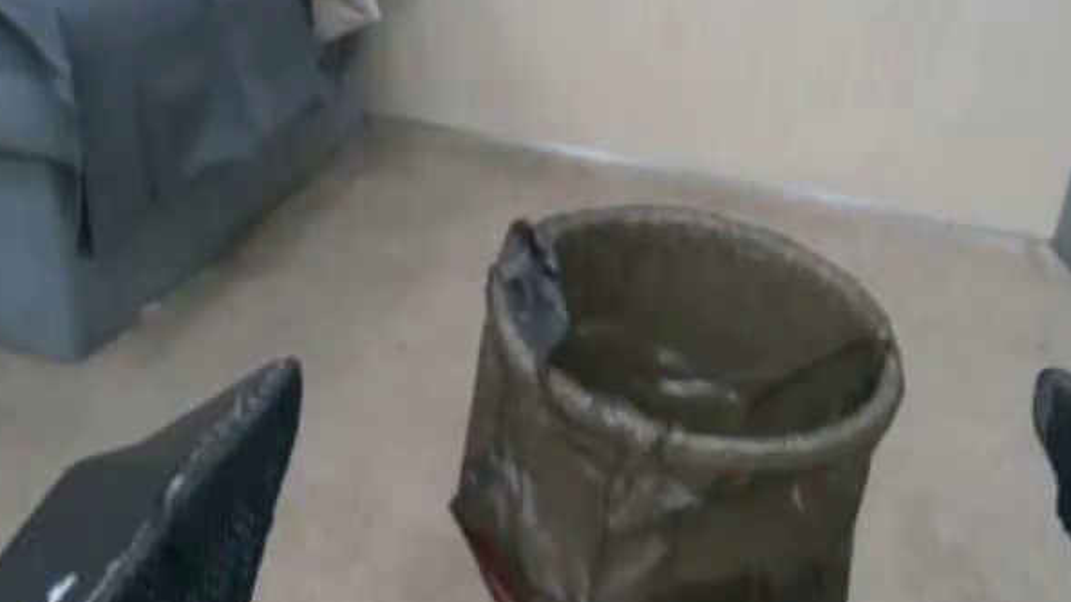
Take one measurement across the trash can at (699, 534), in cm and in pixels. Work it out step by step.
Real size ≈ 23.2 cm
Opposite edges: (461, 471), (847, 574)
Apparent size = √((847 - 461)² + (574 - 471)²) = 400 px
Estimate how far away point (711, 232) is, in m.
0.636
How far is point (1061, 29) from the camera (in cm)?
136.0
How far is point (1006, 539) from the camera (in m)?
0.862
